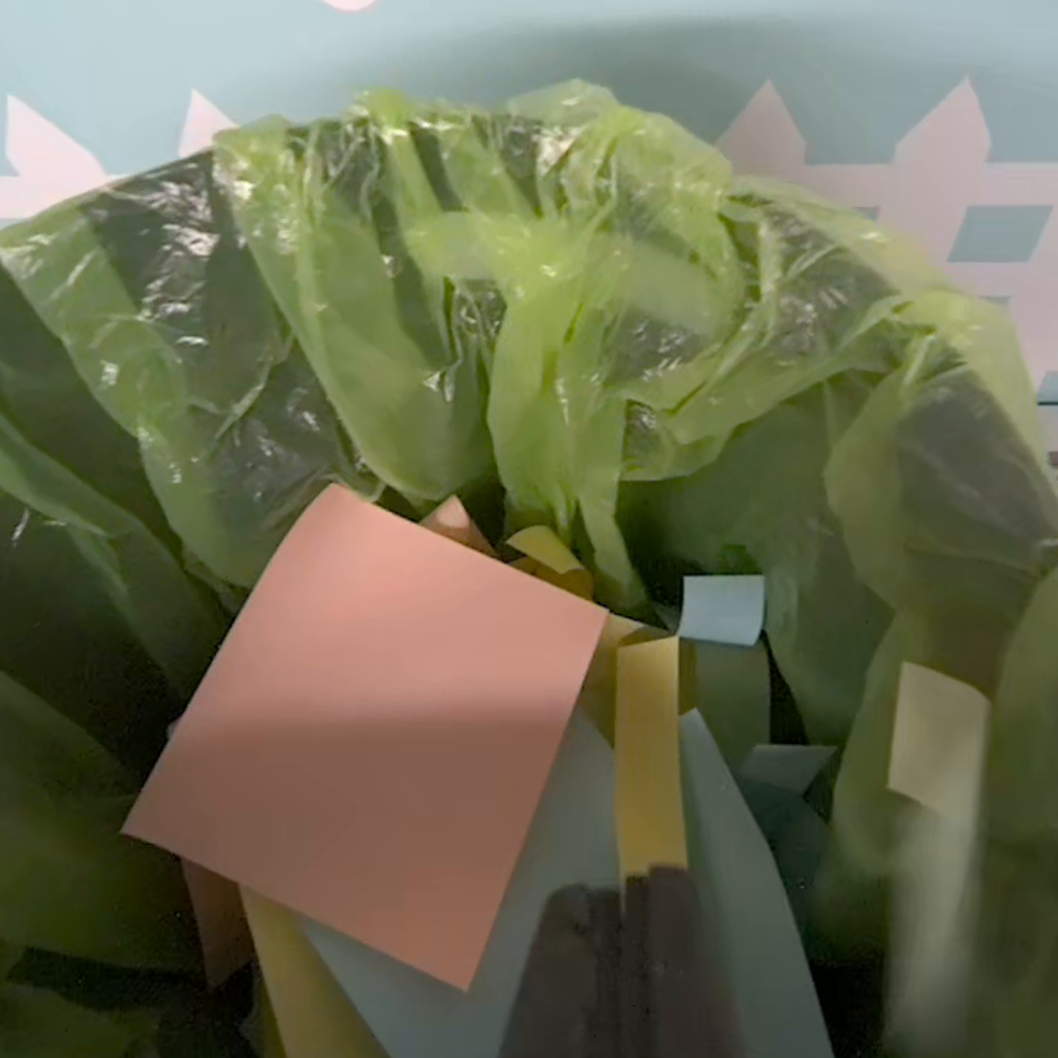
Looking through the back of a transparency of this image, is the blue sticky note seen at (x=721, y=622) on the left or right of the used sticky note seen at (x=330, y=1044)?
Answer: Left.
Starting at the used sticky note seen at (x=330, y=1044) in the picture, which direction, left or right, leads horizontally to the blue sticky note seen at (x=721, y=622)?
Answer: Right.
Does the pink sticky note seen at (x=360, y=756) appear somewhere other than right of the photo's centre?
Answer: Yes.
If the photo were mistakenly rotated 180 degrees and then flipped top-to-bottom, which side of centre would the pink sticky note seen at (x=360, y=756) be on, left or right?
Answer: Right.
